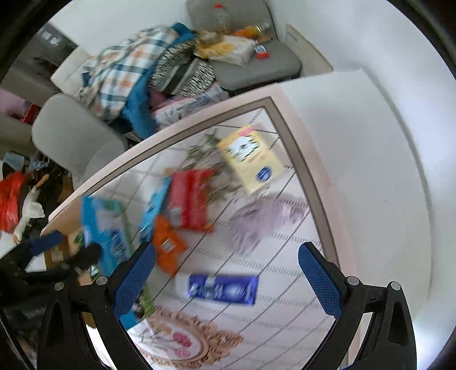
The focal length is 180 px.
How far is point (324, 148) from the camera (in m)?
0.26
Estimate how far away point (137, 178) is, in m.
0.33
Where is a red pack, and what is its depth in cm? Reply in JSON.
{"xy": [187, 201], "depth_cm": 27.1}
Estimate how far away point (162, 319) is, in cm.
28.6
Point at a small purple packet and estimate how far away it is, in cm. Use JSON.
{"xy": [221, 288], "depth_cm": 25.8}
